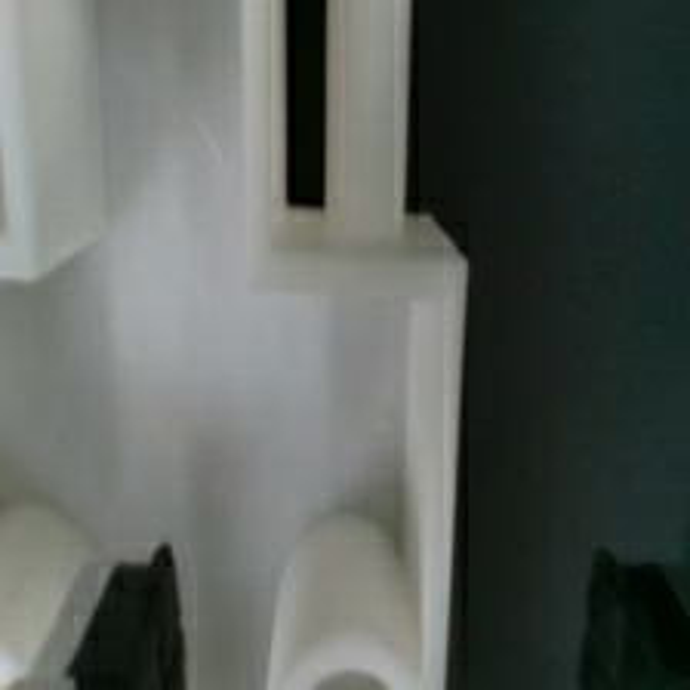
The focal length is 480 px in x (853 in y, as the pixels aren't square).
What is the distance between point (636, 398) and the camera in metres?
0.112

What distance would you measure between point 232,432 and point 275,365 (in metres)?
0.013

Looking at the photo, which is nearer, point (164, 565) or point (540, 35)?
point (164, 565)

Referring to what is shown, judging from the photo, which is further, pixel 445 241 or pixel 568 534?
pixel 568 534

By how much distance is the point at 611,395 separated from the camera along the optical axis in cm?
11.1

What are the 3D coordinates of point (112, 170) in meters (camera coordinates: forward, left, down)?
(0.098, 0.047, -0.019)

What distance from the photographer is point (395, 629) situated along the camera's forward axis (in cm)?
9.0

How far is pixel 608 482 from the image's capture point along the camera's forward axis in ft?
0.376

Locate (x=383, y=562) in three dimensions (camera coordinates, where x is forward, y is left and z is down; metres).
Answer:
(0.103, -0.007, 0.027)

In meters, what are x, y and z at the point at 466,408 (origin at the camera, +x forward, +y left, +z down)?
(0.110, -0.026, 0.009)

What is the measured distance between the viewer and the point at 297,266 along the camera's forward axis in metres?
0.075

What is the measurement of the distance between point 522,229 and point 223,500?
7.4 centimetres

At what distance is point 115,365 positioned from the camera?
0.339 ft

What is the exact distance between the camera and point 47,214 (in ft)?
0.254

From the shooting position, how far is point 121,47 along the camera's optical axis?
0.310ft

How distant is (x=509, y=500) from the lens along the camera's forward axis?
114 mm

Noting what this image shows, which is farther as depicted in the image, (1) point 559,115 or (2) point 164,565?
(1) point 559,115

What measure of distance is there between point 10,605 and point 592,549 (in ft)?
0.405

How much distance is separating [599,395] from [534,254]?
0.025 metres

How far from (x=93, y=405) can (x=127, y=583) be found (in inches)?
1.52
